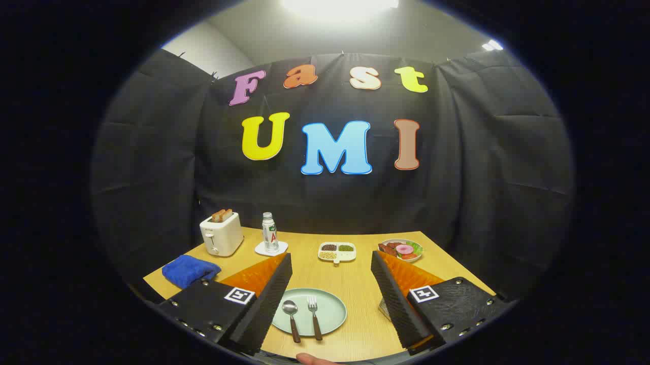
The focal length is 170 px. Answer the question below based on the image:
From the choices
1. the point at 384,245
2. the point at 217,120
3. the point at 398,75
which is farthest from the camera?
the point at 217,120

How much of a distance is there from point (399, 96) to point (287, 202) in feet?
3.146

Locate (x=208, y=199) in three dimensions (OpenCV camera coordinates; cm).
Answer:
(-85.6, 8.4, 95.8)

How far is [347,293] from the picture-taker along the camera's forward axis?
16.03 inches

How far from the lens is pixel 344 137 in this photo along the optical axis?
819 millimetres

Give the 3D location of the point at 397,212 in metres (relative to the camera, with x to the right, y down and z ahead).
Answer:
(0.372, 0.147, 0.846)

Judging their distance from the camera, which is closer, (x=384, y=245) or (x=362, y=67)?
(x=384, y=245)

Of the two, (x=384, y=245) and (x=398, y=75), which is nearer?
(x=384, y=245)

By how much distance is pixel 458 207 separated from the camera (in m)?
0.791

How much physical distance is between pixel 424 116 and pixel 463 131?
28.0 centimetres

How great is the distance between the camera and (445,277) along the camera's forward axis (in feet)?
1.307

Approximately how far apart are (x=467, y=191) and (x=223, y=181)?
1.501m

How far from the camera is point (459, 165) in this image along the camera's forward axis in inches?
29.93

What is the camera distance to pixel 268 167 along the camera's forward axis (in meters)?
0.886

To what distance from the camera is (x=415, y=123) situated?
30.37 inches

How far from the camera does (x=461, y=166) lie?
2.488ft

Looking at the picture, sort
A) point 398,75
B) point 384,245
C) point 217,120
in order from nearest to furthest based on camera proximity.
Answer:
point 384,245
point 398,75
point 217,120

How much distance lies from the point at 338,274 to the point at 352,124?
79.5 centimetres

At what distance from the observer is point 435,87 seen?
2.344 feet

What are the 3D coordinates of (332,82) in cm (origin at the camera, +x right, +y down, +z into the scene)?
(2.0, -71.7, 78.8)

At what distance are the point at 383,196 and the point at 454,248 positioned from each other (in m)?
0.621

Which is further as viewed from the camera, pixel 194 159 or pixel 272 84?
pixel 194 159

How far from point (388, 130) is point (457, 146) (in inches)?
18.05
